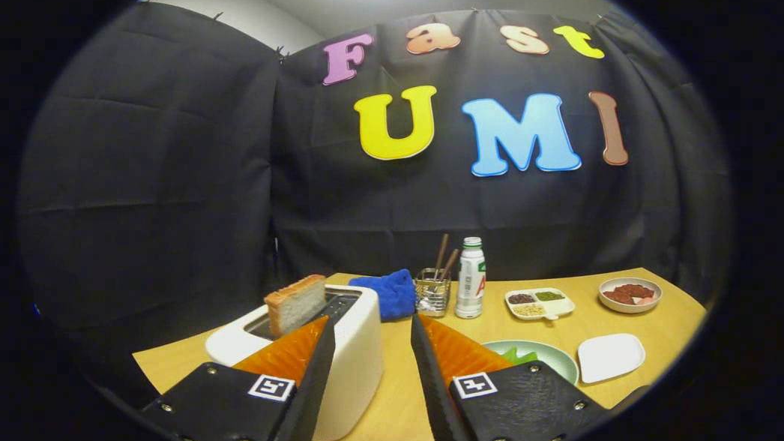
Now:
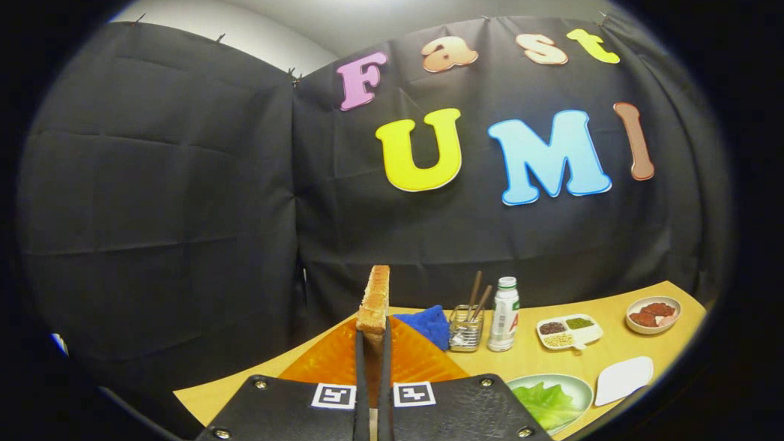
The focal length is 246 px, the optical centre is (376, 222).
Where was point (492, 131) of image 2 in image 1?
[465, 108]
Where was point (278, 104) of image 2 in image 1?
[263, 78]
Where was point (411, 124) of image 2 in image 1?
[388, 98]
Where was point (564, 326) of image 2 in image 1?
[533, 298]
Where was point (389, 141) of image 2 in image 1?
[366, 113]
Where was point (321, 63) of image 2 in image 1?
[309, 43]
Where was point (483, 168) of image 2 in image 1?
[456, 141]
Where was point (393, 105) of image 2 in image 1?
[374, 81]
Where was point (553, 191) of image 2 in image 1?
[522, 165]
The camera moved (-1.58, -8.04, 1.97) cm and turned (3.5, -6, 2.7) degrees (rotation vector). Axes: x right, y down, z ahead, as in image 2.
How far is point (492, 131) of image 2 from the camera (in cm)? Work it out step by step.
Same point in image 1: (465, 108)
Lens distortion: too large to triangulate
Estimated depth ~ 68.1 cm
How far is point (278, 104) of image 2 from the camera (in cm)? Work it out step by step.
Same point in image 1: (263, 78)
Lens distortion: too large to triangulate
Estimated depth ~ 103.2 cm
